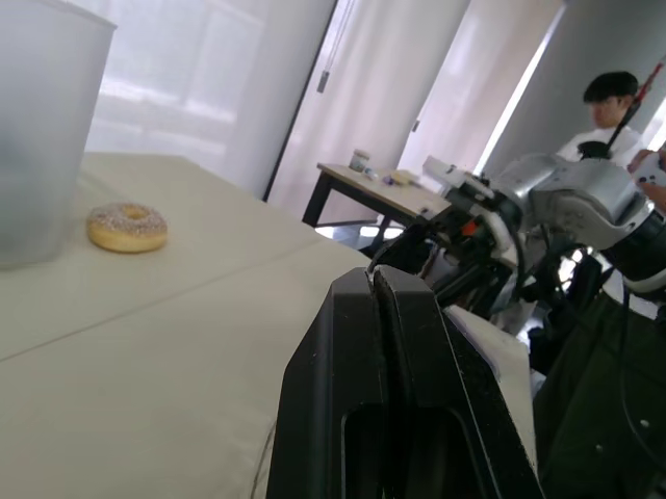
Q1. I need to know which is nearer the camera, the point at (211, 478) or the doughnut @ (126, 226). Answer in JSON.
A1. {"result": "point at (211, 478)"}

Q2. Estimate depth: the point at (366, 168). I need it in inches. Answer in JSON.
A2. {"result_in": 61.7}

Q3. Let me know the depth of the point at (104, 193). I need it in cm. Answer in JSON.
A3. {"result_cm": 56.1}

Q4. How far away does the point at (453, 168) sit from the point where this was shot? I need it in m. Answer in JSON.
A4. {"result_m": 0.327}

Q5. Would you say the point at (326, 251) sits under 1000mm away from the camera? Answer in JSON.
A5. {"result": true}

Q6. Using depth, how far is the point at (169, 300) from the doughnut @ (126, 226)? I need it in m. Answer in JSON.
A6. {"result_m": 0.108}

